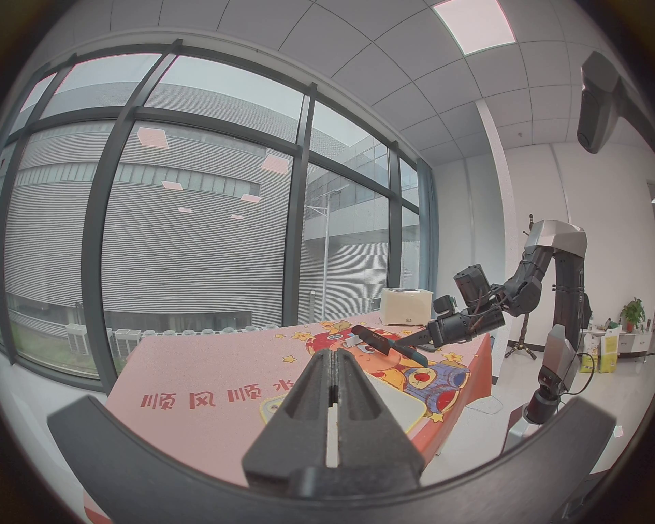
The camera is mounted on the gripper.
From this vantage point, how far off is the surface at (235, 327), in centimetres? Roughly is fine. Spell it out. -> one hundred twenty-one centimetres
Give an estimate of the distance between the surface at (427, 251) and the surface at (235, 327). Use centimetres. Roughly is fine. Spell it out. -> two hundred fifty-five centimetres
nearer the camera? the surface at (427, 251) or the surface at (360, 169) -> the surface at (360, 169)
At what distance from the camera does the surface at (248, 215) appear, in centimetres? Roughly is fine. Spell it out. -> one hundred twenty-six centimetres
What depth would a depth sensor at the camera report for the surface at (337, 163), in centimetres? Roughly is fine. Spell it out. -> one hundred sixty-five centimetres
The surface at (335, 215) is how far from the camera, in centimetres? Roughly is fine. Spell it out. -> one hundred seventy centimetres
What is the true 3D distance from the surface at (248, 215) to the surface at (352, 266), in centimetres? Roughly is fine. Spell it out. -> one hundred twelve centimetres
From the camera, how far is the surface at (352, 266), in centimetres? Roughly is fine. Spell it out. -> one hundred eighty-five centimetres
